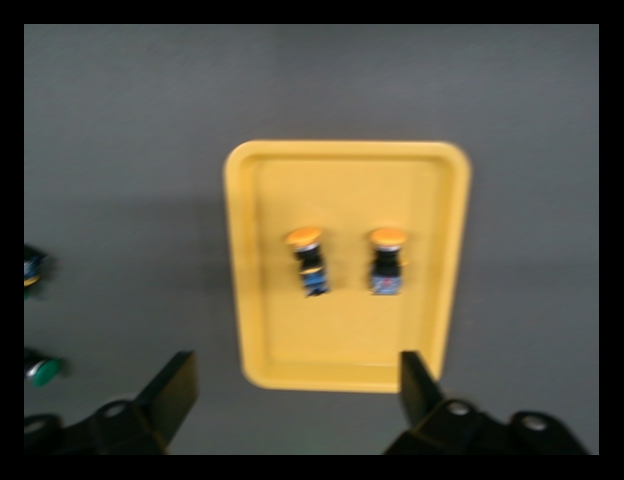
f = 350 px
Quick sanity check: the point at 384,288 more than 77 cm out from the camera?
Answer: no
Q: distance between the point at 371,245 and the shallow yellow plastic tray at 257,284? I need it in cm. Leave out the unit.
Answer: 15.6
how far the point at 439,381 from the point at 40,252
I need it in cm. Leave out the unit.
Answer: 58.7
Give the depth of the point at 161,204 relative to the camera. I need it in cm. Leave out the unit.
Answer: 43.6
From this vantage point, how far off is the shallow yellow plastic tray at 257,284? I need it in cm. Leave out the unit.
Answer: 45.6
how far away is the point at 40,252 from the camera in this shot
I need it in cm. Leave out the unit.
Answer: 46.8
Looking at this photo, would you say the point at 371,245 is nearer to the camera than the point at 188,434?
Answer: yes
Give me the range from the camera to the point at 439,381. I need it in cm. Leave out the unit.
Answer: 50.3
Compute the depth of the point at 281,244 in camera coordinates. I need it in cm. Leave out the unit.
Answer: 44.2
